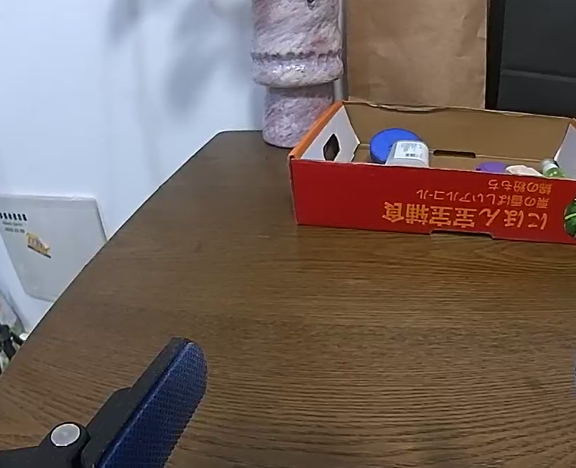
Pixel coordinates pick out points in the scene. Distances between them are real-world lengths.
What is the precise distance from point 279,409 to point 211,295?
0.127 m

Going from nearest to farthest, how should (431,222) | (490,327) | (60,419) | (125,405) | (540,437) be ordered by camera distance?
(125,405), (540,437), (60,419), (490,327), (431,222)

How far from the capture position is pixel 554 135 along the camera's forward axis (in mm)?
497

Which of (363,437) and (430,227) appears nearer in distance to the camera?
(363,437)

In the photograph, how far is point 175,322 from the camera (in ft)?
1.057

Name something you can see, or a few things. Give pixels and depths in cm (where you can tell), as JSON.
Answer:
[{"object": "blue cap", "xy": [382, 145]}, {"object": "brown wood-grain counter", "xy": [393, 317], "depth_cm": 30.5}, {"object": "brown paper bag", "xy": [413, 35], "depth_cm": 54.1}]

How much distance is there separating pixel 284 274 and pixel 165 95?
520 millimetres

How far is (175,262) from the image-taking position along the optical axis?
0.391 metres

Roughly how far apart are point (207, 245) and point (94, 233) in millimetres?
653

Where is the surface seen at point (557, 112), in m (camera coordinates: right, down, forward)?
(0.356, -0.165, 0.493)

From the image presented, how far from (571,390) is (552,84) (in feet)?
1.420

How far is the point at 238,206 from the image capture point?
477 millimetres

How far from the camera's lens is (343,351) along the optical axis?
0.922 feet

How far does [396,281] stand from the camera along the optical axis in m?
0.339

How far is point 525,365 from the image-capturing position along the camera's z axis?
0.802 ft

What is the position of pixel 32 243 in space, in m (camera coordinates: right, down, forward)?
(-0.689, 0.034, 1.027)

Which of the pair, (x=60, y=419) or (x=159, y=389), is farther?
(x=60, y=419)

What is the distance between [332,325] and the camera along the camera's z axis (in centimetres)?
30.5
